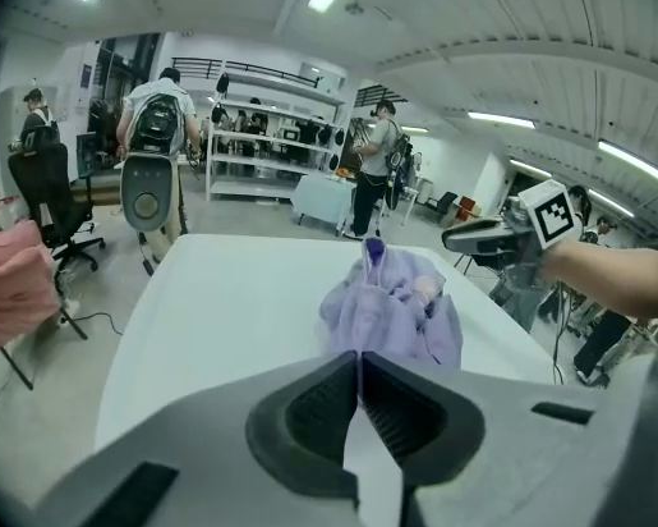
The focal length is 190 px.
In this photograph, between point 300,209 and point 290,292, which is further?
point 300,209

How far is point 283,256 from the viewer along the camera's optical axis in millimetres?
423

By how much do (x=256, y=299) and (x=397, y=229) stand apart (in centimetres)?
346.9

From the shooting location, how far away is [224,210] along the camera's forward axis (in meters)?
2.507

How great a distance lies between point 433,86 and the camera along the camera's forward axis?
98.60 inches

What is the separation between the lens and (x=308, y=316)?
0.295 metres

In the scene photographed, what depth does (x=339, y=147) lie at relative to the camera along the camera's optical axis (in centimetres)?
289.2

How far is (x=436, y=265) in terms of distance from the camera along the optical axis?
0.570 m

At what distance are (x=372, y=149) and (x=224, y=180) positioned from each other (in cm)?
260.3

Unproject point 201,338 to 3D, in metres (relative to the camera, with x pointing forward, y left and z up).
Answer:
(0.228, 0.170, -0.098)

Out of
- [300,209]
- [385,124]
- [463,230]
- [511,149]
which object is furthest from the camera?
[511,149]

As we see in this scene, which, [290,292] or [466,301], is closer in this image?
[290,292]

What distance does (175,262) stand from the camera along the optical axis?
1.101 feet

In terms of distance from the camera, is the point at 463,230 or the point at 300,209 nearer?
the point at 463,230

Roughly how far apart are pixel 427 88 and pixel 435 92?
19.3 centimetres

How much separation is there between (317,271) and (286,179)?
3920 millimetres

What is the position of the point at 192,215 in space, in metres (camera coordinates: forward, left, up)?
(2.201, 1.753, 0.591)

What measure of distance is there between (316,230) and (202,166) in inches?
125.14

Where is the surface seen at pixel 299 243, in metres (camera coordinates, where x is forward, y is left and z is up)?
(0.493, 0.076, 0.051)

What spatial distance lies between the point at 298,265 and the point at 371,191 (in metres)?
2.090

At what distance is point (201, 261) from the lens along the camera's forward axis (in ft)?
1.171

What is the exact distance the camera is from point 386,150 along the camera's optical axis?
6.216ft

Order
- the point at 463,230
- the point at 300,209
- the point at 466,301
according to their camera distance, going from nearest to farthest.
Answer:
the point at 463,230 → the point at 466,301 → the point at 300,209
